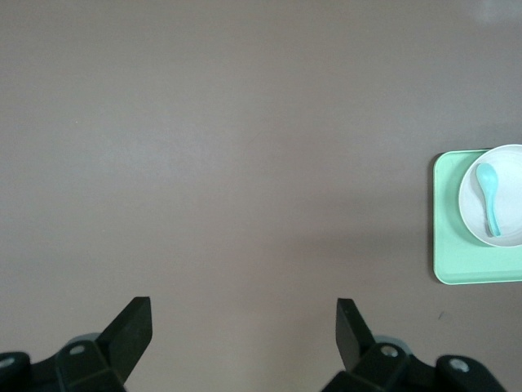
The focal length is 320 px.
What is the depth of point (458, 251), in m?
0.630
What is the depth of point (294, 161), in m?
0.615
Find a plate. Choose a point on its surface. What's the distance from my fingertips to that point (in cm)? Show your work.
Where the fingertips would meet: pixel (243, 319), depth ≈ 16.4 cm
Plate: pixel (504, 158), depth ≈ 60.6 cm
Forward = object depth − fingertip depth = 60.6 − 16.4 = 44.2 cm
Right of the fingertips ≈ 47.6 cm
Down from the fingertips ≈ -14.1 cm
Distance = √(forward² + right² + down²) = √(44.2² + 47.6² + (-14.1)²) = 66.5 cm
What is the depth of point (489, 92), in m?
0.607
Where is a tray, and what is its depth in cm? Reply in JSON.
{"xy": [465, 260], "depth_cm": 63.2}
